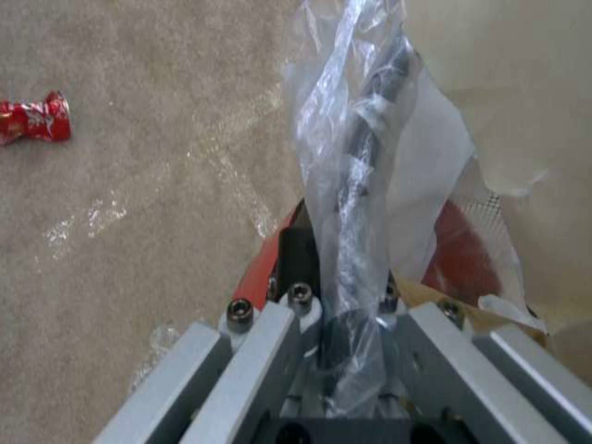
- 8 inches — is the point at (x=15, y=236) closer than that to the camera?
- no
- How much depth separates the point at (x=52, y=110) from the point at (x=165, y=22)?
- approximately 7.2 inches
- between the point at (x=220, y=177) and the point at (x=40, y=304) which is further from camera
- the point at (x=220, y=177)
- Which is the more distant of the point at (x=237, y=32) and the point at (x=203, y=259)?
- the point at (x=237, y=32)
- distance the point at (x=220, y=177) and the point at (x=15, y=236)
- approximately 11.6 inches
